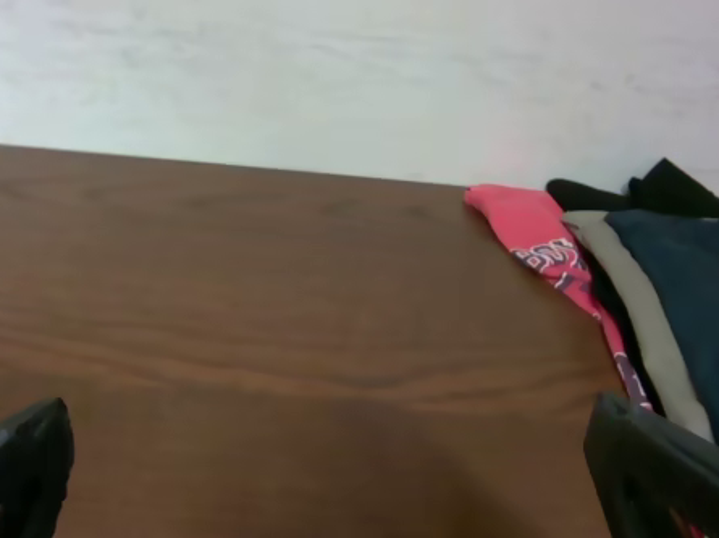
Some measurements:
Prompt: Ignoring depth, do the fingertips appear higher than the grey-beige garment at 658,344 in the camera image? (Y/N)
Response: N

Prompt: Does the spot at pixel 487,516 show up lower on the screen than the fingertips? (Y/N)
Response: Y

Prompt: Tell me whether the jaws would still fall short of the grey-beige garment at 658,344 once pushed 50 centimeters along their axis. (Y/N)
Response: N

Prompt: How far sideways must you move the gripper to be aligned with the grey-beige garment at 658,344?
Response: 0.211 meters to the right

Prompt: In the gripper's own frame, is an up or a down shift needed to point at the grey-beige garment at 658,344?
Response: down

